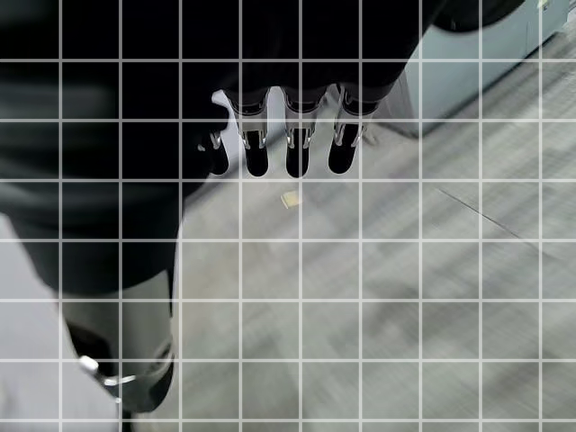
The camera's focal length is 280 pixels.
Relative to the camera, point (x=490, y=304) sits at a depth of 53 cm.
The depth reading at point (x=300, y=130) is 15 cm.
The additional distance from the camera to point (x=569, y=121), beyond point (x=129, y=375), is 58 cm.
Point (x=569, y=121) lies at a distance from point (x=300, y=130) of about 88 cm.
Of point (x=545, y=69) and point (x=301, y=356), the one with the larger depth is point (x=545, y=69).
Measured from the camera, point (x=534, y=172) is 64 cm away.
